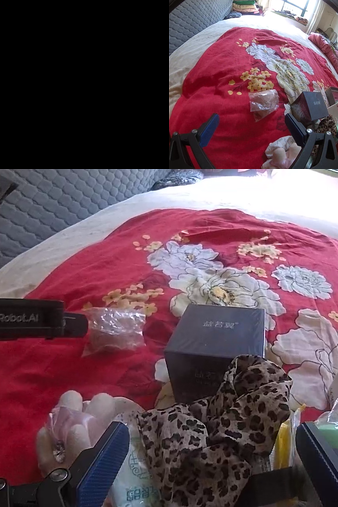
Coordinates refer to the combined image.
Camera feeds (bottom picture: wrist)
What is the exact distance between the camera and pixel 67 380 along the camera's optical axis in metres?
0.24

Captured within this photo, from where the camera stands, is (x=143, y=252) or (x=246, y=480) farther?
(x=143, y=252)

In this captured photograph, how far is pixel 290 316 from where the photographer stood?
273mm

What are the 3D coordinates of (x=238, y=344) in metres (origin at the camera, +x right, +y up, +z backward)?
(0.051, -0.004, -0.172)

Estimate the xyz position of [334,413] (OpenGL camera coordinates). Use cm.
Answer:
(9.6, -4.4, -11.2)

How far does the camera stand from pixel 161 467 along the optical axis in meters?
0.12

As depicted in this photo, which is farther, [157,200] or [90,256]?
[157,200]

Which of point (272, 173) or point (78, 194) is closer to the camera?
point (78, 194)

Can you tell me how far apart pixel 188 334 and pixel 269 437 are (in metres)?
0.10

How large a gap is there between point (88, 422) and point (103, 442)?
55 millimetres

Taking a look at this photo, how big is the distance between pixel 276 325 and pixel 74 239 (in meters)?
0.56

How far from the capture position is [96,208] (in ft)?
2.72

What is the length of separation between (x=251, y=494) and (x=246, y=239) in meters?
0.48

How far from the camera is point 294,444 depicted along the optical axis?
0.12m

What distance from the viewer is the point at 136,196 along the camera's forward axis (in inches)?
35.21

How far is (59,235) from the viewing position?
623 mm

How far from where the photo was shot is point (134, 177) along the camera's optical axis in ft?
3.29
